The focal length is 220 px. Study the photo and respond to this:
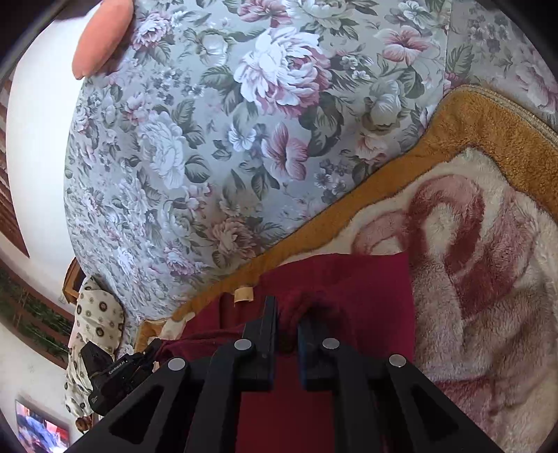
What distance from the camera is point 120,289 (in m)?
0.596

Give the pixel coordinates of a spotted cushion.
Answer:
[94,324]

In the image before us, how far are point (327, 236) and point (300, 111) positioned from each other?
14.6 cm

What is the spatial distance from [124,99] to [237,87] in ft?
0.756

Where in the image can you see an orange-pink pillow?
[100,41]

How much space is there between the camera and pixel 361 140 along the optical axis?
0.207 m

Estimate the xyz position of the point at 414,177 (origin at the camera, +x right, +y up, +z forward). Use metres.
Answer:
(0.126, 0.065, 0.168)

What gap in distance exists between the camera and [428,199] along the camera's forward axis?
0.472 ft

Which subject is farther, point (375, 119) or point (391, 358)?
point (375, 119)

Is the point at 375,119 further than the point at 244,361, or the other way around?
the point at 375,119

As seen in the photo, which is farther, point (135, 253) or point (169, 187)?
point (135, 253)

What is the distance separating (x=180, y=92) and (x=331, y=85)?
0.215 meters

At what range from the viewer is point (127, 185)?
35.1 cm

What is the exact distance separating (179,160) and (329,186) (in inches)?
9.05

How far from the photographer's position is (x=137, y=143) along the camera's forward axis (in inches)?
11.52

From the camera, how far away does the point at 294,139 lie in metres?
0.226

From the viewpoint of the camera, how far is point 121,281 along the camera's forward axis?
56.9 cm

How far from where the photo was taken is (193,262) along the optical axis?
38.6cm

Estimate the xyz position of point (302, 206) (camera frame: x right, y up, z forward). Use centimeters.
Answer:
(2.9, 5.3, 27.9)
